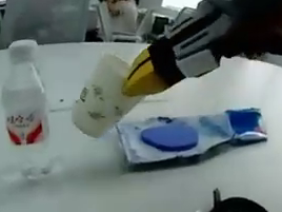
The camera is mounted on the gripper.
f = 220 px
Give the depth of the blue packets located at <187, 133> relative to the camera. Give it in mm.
391 millimetres
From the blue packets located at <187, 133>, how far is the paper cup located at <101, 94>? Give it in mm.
193 millimetres
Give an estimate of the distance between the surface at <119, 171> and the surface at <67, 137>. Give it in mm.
123 millimetres
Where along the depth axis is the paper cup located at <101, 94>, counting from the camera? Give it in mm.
262 millimetres
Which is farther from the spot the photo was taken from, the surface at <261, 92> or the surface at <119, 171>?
The surface at <261, 92>
